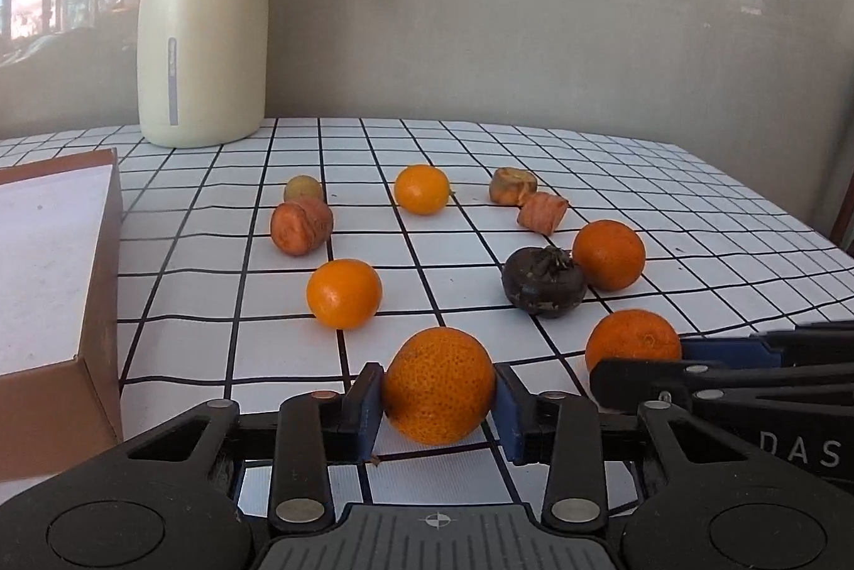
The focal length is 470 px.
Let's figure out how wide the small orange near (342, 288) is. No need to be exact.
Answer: 3 cm.
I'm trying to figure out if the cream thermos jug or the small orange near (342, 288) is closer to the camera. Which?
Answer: The small orange.
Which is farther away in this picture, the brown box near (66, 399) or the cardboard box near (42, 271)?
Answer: The cardboard box.
